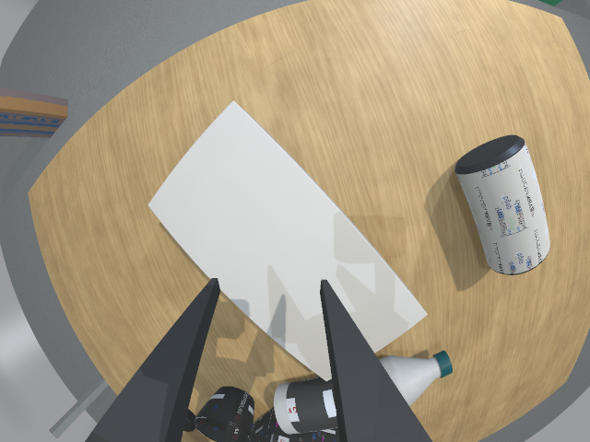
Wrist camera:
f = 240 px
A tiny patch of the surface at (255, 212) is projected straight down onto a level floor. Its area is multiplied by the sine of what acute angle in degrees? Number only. 90
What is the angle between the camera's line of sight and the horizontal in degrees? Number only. 78
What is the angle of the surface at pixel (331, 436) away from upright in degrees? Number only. 0
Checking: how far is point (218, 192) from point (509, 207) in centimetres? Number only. 22.8
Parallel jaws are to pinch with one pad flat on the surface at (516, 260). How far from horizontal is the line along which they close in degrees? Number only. 46
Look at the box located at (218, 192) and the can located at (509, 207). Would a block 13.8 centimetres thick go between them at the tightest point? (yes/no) no
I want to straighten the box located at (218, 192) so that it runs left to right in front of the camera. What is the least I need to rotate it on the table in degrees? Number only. 47
